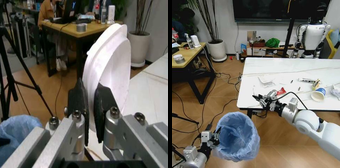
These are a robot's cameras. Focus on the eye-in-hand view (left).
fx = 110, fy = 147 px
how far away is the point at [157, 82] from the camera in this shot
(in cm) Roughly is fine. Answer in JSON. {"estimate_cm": 47}
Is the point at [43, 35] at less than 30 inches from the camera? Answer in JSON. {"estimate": false}
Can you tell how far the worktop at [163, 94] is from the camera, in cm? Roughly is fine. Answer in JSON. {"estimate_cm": 41}
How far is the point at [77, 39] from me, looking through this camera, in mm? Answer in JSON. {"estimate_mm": 1163}
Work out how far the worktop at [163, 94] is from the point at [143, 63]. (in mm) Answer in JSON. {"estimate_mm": 2103}
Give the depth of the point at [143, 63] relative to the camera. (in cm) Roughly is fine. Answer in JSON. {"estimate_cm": 229}
